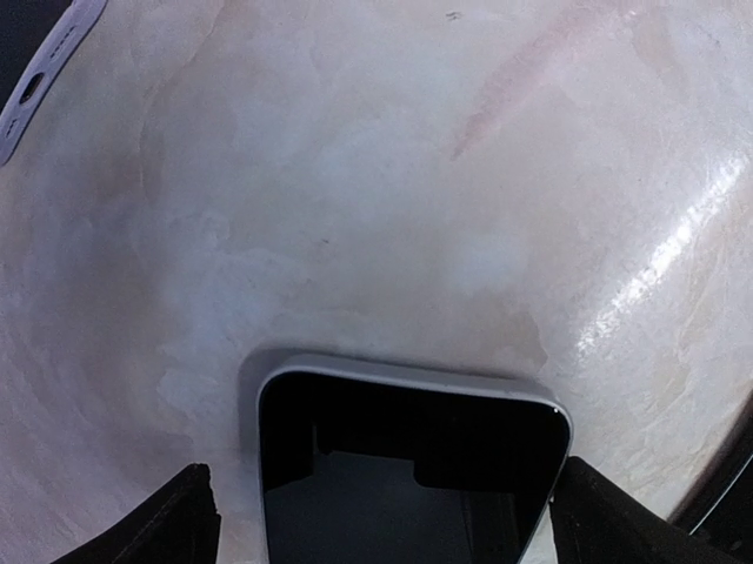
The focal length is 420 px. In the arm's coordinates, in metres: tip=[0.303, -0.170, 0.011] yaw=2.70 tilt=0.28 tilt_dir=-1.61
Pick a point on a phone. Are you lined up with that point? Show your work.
Phone: pixel (64, 28)
Going straight down, the gripper lands at: (382, 488)
Offset right in the image ≈ -0.078 m
Offset up in the image ≈ 0.120 m
Image right, in the arm's axes = (cos(yaw), sin(yaw)) = (cos(2.70), sin(2.70)) = (-0.904, 0.427)
Image up, in the arm's axes = (-sin(yaw), cos(yaw)) = (-0.427, -0.904)
Move = offset right × image right + offset up × image up = -0.078 × (-0.904, 0.427) + 0.120 × (-0.427, -0.904) = (0.019, -0.142) m
Target = tip + move = (0.303, -0.170) + (0.019, -0.142) = (0.322, -0.312) m
Length of the move = √(0.019² + (-0.142)²) = 0.143 m
Lined up (within 0.02 m)? 0.143 ≥ 0.02, so no
